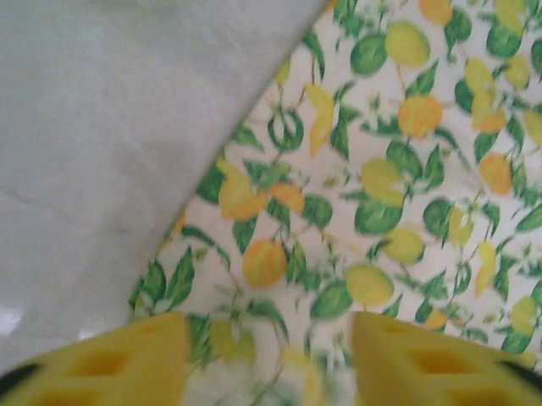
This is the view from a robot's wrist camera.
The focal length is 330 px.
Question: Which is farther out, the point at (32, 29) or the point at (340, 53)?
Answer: the point at (340, 53)

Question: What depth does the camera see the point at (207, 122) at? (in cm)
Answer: 14.4 cm

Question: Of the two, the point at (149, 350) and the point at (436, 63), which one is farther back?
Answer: the point at (436, 63)

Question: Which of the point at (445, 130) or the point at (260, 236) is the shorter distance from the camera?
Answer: the point at (260, 236)

